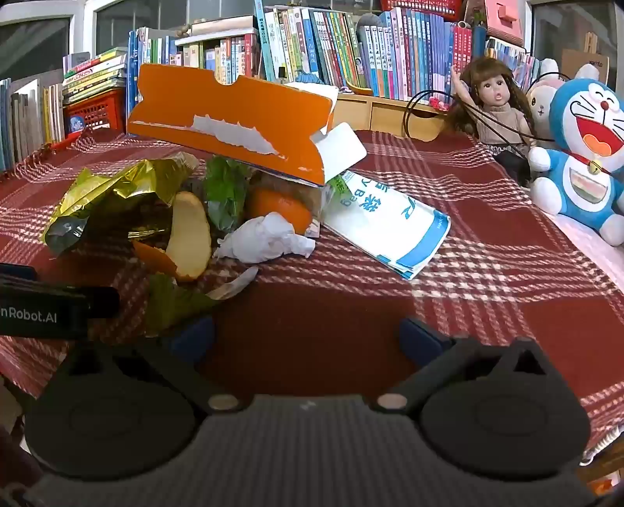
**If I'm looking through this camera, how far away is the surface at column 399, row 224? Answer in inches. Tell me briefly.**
Maybe 8.5 inches.

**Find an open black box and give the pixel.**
No open black box in view, so I can't say.

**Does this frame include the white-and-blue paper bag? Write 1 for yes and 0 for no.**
1

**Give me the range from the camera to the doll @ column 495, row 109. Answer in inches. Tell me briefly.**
16.8 inches, roughly.

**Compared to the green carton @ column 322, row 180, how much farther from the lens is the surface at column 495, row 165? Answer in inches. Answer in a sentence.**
I don't see any green carton in this image.

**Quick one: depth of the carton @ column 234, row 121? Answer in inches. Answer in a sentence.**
It's 5.8 inches away.

